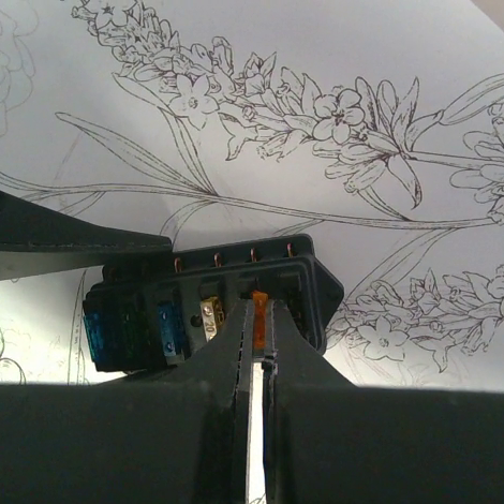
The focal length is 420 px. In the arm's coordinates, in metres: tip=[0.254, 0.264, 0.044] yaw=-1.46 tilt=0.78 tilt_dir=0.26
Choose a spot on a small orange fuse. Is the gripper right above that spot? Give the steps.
Small orange fuse: pixel (260, 297)
Going straight down, the gripper lands at: (264, 291)
Offset right in the picture ≈ 0.004 m
Offset up in the picture ≈ 0.005 m
Picture right, in the arm's axes = (cos(yaw), sin(yaw)) = (cos(-1.46), sin(-1.46)) = (0.111, -0.994)
Picture up, in the arm's axes = (-sin(yaw), cos(yaw)) = (0.994, 0.111)
Move = offset right × picture right + offset up × picture up = 0.004 × (0.111, -0.994) + 0.005 × (0.994, 0.111) = (0.005, -0.003) m
Goal = tip + move = (0.254, 0.264) + (0.005, -0.003) = (0.259, 0.261) m
Distance to move = √(0.005² + (-0.003)²) = 0.006 m
Lined up (within 0.02 m)? 0.006 < 0.02, so yes
